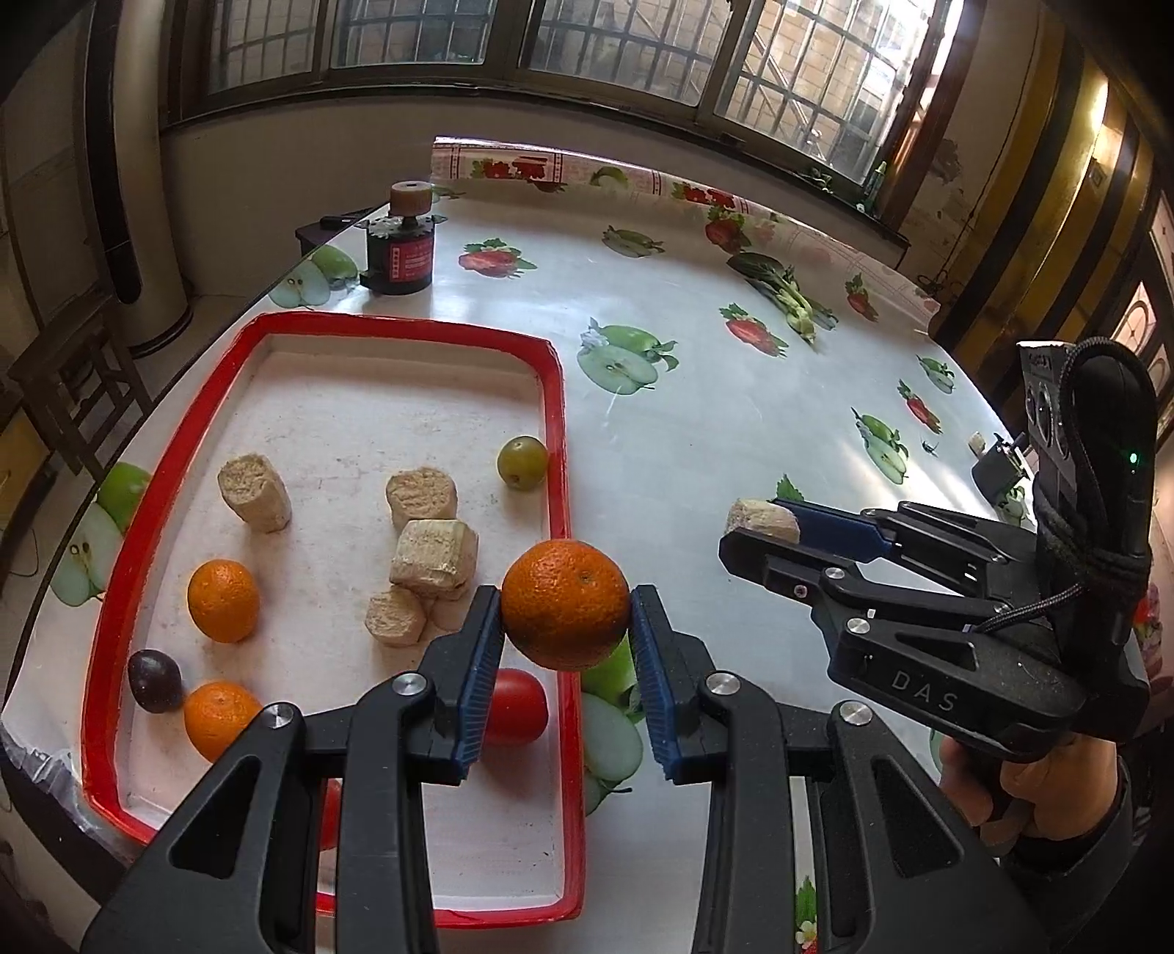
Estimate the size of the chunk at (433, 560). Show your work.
Physical size ≈ 3.1 cm
Endpoints: (433, 519), (433, 596)
Apparent size = 596 − 519 = 77 px
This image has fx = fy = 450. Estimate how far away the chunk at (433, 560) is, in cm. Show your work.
Distance = focal length × physical size ÷ apparent size = 450 × 3.1 ÷ 77 = 18.1 cm
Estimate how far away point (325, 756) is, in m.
0.063
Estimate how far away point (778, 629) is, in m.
0.218
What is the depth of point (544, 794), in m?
0.149
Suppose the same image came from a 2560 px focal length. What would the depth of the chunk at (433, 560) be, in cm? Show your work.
Distance = focal length × physical size ÷ apparent size = 2560 × 3.1 ÷ 77 = 103.1 cm
